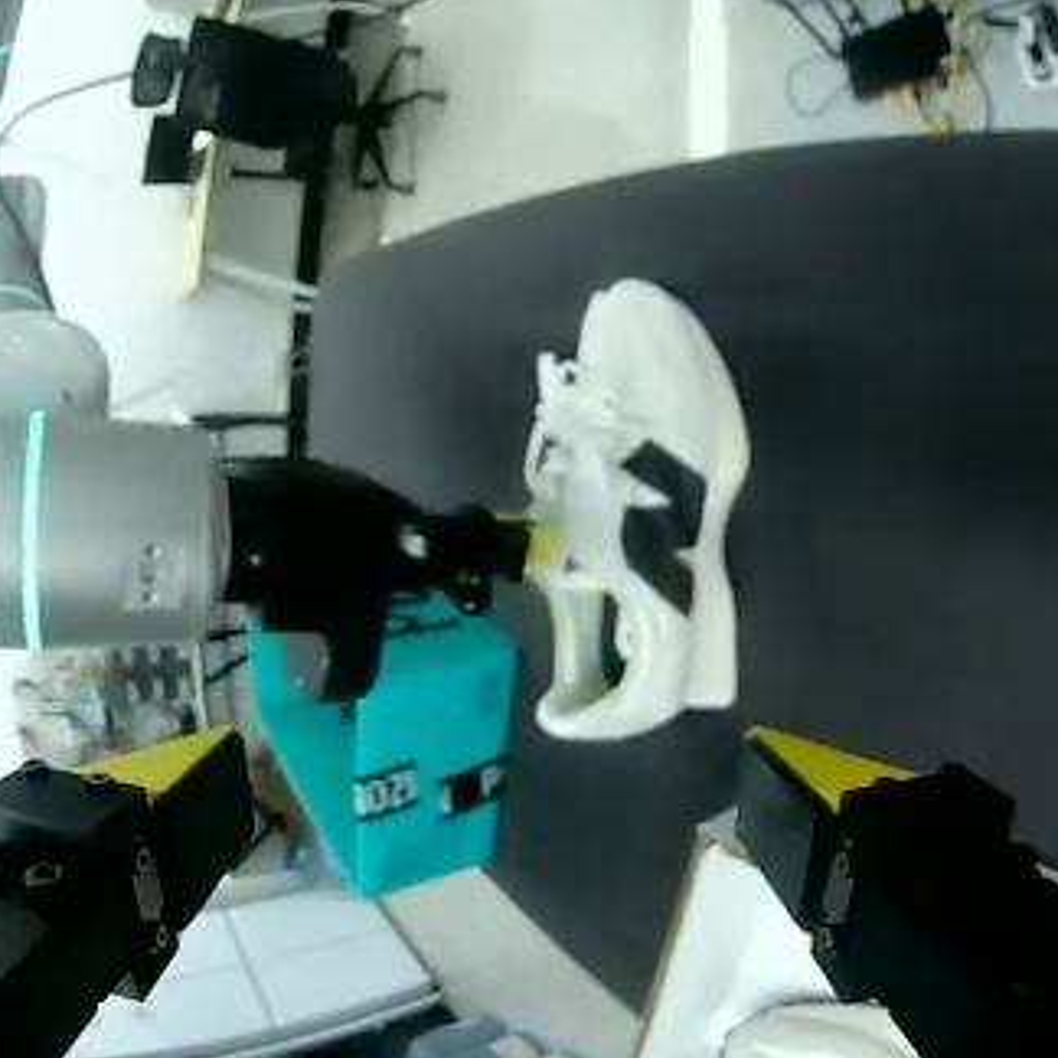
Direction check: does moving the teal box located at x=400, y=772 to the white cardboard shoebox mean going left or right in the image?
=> Right
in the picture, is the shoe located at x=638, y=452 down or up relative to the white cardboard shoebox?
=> Up
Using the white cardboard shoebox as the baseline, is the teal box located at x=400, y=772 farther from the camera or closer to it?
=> Farther
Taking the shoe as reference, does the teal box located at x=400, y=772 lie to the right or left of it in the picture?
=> Left
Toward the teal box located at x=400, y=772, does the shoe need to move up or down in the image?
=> Down
